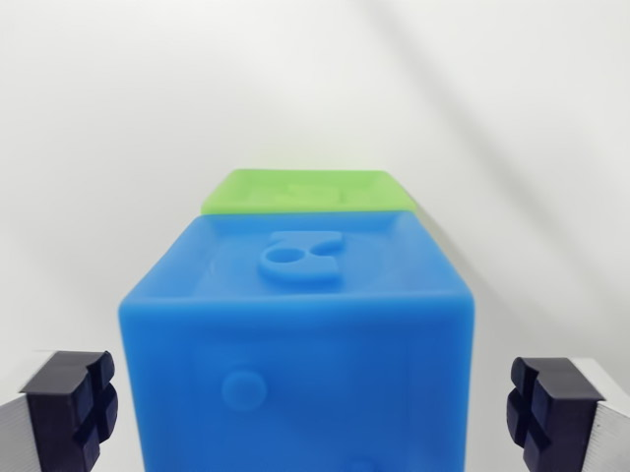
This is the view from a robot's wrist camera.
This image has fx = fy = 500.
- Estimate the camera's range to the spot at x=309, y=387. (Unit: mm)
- 80mm
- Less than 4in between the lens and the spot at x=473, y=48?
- no
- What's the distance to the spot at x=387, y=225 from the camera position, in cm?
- 11.6cm
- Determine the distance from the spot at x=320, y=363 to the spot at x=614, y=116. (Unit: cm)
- 14.6cm
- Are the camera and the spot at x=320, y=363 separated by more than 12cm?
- no
